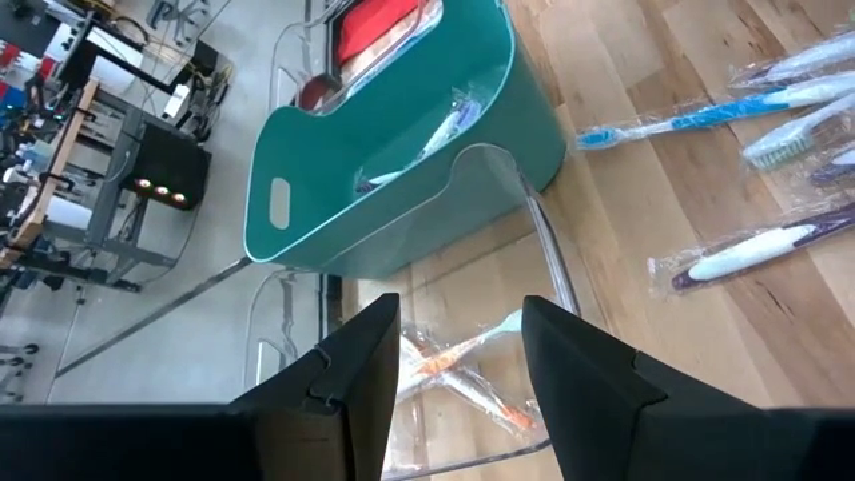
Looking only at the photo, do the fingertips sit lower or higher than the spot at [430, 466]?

higher

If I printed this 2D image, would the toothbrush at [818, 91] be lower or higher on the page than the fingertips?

higher

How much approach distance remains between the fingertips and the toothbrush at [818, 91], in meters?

0.164 meters

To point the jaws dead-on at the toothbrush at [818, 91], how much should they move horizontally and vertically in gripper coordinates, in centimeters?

21.1 centimeters right and 5.4 centimeters up

